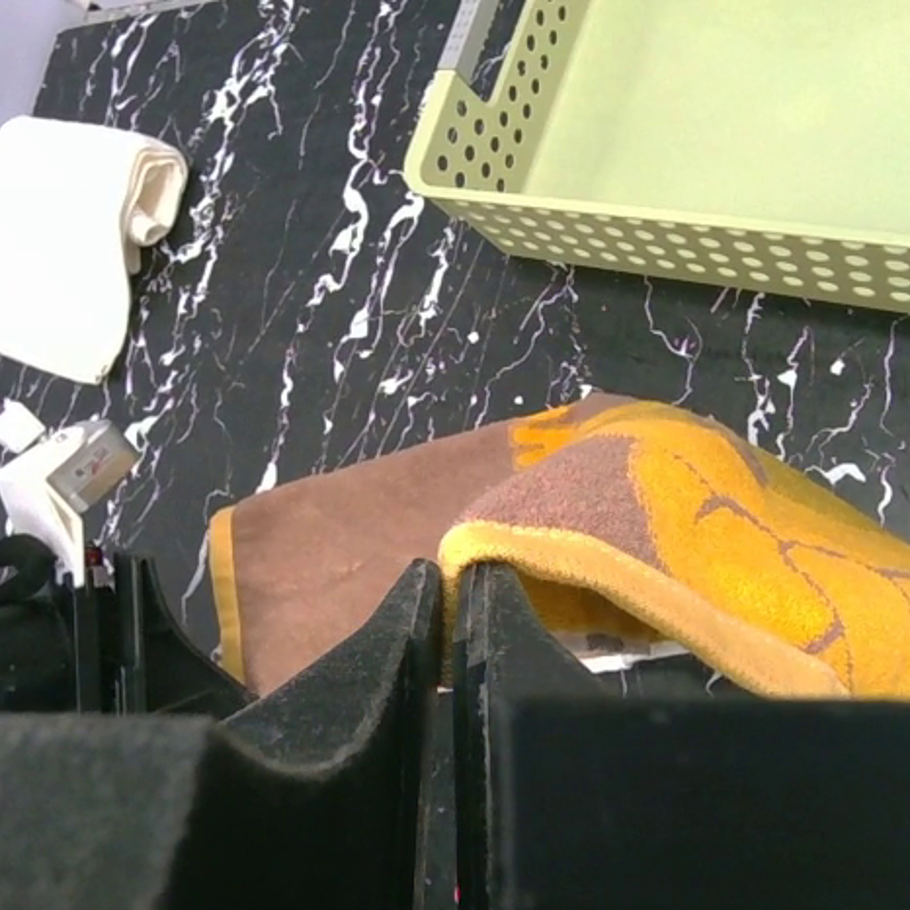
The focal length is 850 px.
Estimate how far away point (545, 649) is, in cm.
9.8
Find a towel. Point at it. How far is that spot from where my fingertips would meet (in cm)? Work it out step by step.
Where the fingertips would meet: pixel (453, 575), depth ≈ 14.9 cm
Towel: pixel (82, 186), depth ≈ 58.2 cm
Forward = object depth − fingertip depth = 58.2 − 14.9 = 43.3 cm
Right of the fingertips ≈ -28.1 cm
Down from the fingertips ≈ -21.9 cm
Straight-line distance = √(forward² + right² + down²) = √(43.3² + (-28.1)² + (-21.9)²) = 56.1 cm
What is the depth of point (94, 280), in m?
0.591
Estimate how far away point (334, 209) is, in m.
0.533
